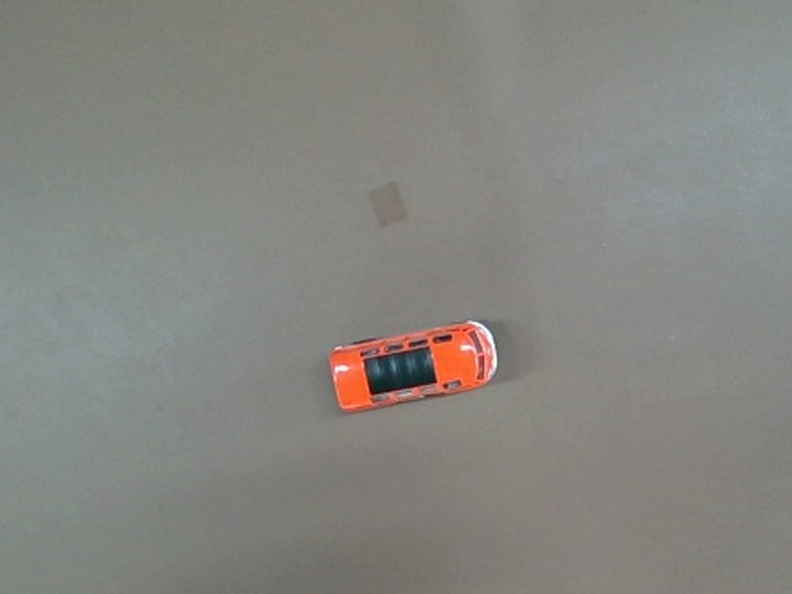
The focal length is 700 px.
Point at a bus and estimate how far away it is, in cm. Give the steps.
Position in the image: (413, 362)
Edges: (333, 381), (496, 350)
Size in pixels = √((496 − 333)² + (381 − 350)²) = 166 px
Real size ≈ 12.3 cm
Depth = focal length × real size / size in pixels = 700 × 12.3 / 166 = 51.9 cm
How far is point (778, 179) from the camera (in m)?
0.53
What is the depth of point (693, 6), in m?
0.51
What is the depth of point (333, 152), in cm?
53.7
